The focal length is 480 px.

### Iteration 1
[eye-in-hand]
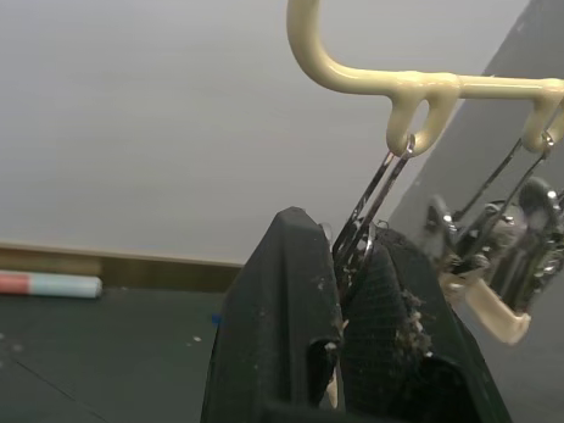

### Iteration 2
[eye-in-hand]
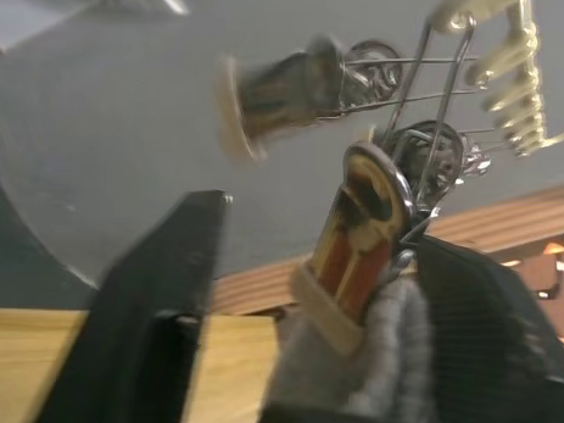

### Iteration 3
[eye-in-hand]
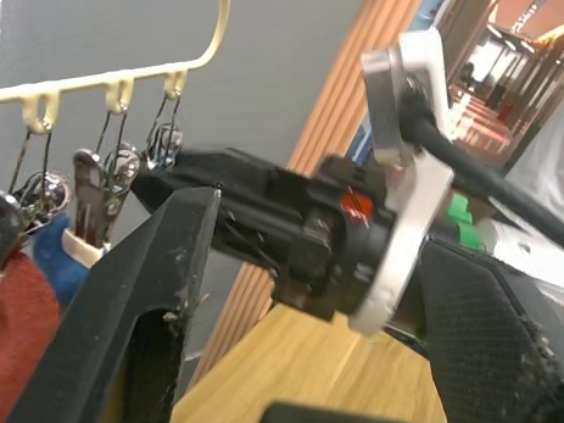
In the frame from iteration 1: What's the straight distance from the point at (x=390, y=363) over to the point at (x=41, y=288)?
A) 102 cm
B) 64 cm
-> A
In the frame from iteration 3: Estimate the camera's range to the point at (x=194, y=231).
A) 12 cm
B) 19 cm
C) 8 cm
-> C
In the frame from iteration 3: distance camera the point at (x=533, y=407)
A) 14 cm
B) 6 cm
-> B
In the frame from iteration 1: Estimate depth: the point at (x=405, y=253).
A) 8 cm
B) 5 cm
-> A
